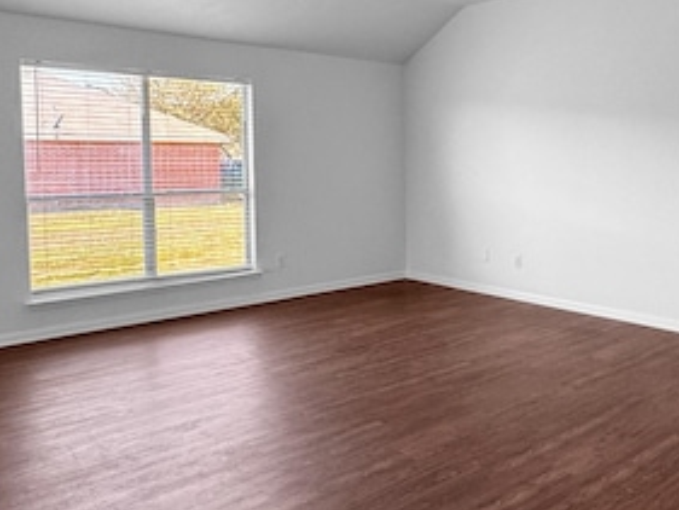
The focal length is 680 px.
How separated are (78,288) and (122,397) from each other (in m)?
1.98

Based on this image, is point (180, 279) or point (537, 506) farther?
point (180, 279)

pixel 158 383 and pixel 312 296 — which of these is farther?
pixel 312 296

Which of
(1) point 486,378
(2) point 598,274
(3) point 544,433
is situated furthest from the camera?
(2) point 598,274

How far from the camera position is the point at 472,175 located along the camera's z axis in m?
6.80

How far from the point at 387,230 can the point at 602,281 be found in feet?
9.16

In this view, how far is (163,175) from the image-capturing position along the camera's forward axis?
6268 millimetres

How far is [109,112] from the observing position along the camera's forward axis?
5.98 m

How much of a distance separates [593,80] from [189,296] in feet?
13.1

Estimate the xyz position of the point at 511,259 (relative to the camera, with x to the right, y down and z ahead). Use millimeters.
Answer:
(1692, 47, 6434)

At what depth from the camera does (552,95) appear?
580 cm

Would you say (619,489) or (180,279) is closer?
(619,489)

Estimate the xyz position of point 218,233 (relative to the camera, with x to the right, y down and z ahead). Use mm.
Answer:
(-1052, -207, 6647)

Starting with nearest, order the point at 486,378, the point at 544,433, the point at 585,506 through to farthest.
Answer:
the point at 585,506, the point at 544,433, the point at 486,378

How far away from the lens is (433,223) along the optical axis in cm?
741

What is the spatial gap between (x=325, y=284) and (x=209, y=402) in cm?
334

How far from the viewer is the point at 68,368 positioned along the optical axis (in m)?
4.90

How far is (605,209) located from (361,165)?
283 centimetres

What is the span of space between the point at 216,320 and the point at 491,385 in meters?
2.92

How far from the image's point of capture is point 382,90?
7442mm

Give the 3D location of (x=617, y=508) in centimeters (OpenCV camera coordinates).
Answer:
(107, 98, 249)

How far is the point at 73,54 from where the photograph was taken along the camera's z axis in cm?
573

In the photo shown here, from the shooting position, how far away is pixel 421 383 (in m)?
4.15
